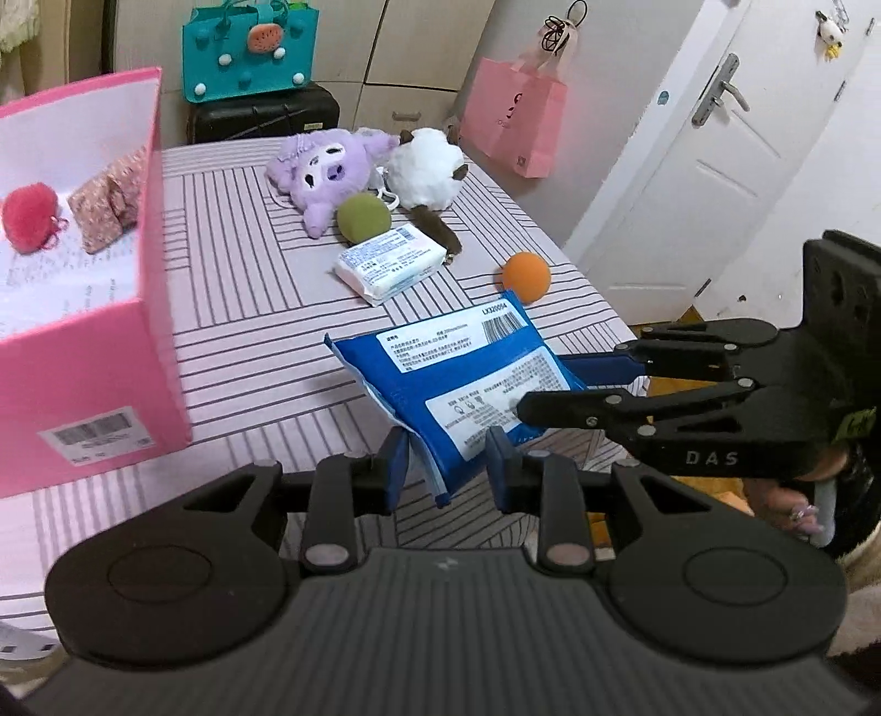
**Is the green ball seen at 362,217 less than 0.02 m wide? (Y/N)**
N.

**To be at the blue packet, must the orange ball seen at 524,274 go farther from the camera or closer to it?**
Closer.

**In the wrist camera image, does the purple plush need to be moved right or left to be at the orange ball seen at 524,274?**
Right.

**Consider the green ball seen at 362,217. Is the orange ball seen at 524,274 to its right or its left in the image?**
Right.

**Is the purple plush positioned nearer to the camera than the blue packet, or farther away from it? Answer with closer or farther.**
Farther.

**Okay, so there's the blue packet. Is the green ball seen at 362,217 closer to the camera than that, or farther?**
Farther.

